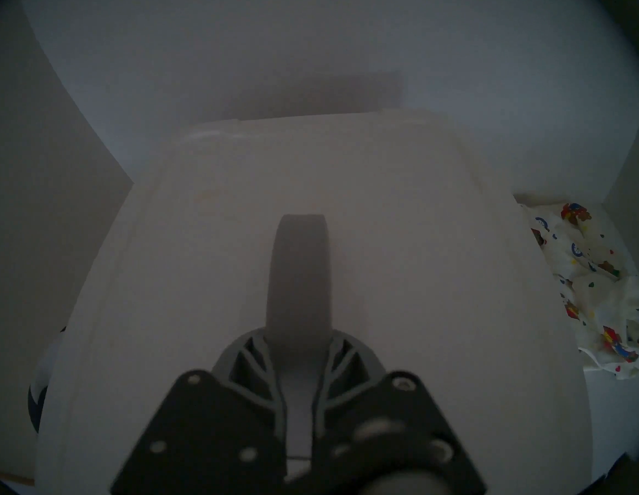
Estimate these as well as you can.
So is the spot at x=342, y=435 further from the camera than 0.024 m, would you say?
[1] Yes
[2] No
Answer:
1
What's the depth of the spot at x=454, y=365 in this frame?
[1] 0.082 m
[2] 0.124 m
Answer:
2
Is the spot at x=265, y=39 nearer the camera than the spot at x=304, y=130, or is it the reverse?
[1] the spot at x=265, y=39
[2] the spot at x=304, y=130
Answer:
2
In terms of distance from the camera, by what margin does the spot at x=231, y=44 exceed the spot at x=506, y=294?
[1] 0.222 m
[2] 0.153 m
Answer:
2
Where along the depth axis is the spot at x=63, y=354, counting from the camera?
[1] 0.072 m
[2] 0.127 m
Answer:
2
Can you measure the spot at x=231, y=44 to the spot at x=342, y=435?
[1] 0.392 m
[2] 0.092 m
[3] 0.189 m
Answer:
1
